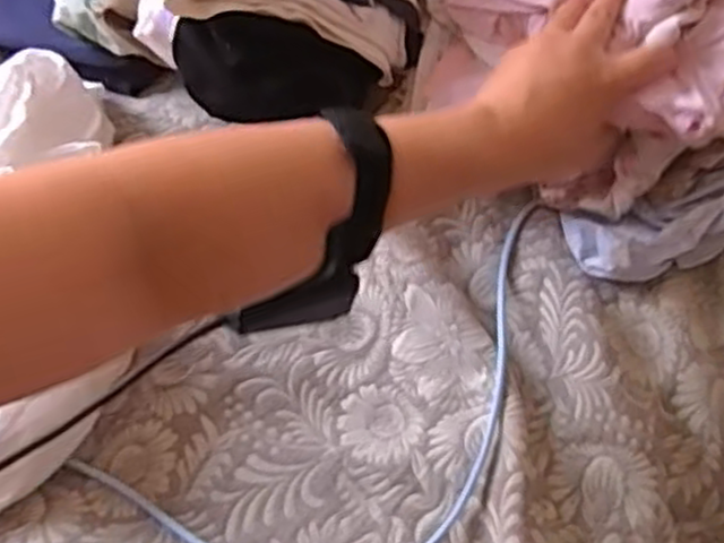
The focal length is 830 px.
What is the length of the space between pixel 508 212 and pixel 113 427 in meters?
0.29

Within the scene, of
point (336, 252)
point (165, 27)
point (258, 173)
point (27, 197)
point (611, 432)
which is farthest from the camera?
point (165, 27)

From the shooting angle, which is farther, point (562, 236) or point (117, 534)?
point (562, 236)

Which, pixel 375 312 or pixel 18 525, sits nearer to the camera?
pixel 18 525

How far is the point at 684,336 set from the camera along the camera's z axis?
20.09 inches

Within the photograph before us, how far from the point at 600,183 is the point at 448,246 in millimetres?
114

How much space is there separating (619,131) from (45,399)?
366mm

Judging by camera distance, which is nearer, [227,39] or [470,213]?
[227,39]

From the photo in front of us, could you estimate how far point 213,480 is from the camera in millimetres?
519

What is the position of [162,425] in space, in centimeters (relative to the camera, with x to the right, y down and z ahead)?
(-11.8, 9.1, 53.9)

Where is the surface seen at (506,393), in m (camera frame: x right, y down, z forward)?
(0.088, 0.073, 0.506)

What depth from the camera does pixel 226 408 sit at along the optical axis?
0.54 metres

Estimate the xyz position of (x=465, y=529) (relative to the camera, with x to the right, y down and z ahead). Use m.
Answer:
(0.061, 0.148, 0.494)

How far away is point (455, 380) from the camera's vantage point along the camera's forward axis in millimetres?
531

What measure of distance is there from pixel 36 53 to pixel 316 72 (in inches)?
7.77

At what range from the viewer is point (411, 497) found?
1.654 feet

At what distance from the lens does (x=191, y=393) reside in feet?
1.79

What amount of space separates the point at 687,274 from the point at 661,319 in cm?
4.2

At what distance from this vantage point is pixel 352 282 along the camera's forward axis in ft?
1.46

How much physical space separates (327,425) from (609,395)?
0.566 feet

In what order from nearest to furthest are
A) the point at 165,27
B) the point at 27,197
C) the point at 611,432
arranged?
1. the point at 27,197
2. the point at 611,432
3. the point at 165,27

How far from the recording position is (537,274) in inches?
21.46

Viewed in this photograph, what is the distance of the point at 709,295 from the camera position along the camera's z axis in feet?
1.74
